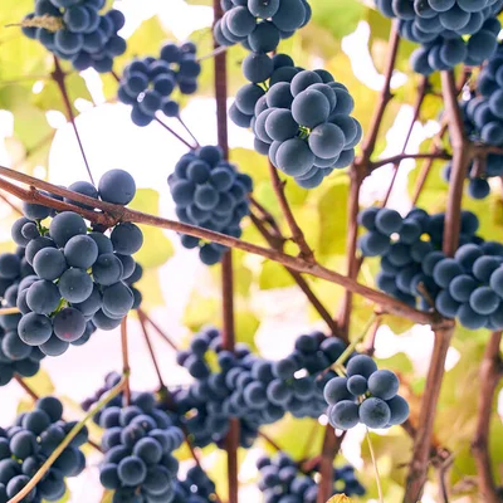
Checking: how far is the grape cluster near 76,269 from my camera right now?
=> Estimated at 40.3 centimetres.
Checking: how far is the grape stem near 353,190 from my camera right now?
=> Estimated at 56.8 centimetres.
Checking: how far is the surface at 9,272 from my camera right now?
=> Estimated at 51.0 centimetres.
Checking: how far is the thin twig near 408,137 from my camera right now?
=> Estimated at 59.7 centimetres.
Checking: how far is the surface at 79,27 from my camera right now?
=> Estimated at 52.4 centimetres.
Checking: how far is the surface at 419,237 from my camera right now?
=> Estimated at 55.5 centimetres.
